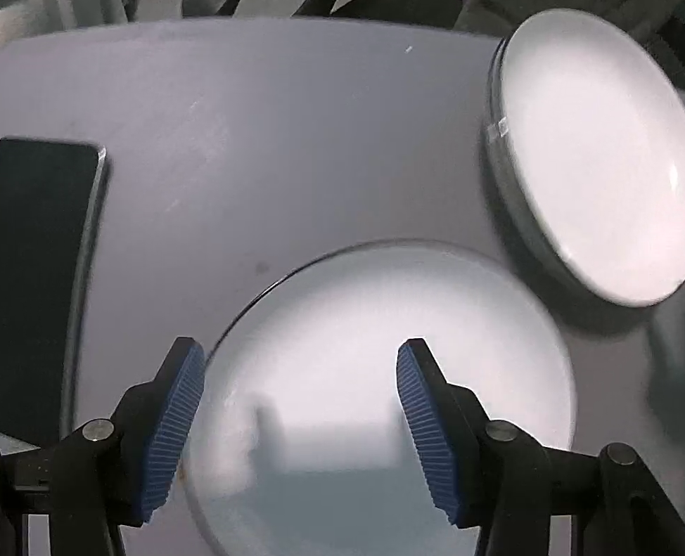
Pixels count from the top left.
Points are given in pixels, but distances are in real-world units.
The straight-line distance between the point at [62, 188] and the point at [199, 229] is 7 centimeters.
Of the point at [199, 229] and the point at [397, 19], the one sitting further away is the point at [397, 19].
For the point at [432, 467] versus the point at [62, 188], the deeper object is the point at [62, 188].
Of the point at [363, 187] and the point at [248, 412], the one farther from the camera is the point at [363, 187].
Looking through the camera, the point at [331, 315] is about 17 centimeters away.
